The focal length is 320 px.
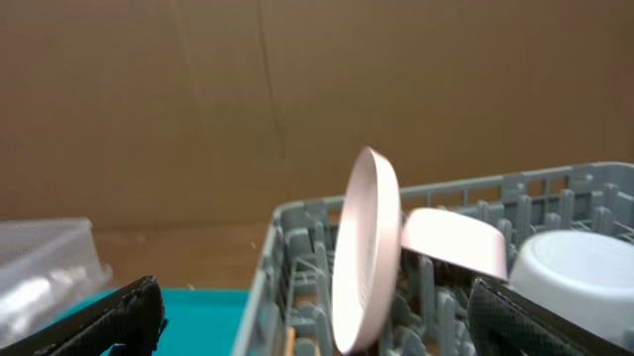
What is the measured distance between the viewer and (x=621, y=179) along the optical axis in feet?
1.405

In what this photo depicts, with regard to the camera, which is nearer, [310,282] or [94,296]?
[310,282]

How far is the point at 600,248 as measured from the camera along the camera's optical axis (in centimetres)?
28.1

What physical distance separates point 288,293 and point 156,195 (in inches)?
16.41

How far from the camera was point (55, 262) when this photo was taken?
453mm

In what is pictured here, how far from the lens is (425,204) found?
1.508 feet

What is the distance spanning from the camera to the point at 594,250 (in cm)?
28.0

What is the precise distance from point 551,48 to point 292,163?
1.504ft

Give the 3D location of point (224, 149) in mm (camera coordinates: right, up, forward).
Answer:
(-172, 52, 615)

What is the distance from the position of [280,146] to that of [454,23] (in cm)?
34.9

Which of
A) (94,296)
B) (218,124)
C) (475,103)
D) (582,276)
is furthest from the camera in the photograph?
(218,124)

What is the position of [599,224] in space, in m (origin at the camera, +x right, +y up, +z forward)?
(0.379, -0.064, 0.422)

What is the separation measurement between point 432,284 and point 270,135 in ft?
1.268

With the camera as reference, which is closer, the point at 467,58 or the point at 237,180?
the point at 467,58

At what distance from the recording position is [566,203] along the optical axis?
413 millimetres

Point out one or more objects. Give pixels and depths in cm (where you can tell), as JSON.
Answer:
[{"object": "plate", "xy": [366, 251]}, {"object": "brown cardboard wall", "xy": [296, 89], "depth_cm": 55.8}]

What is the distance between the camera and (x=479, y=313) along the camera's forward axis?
89 mm

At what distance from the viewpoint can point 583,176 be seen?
44.1cm
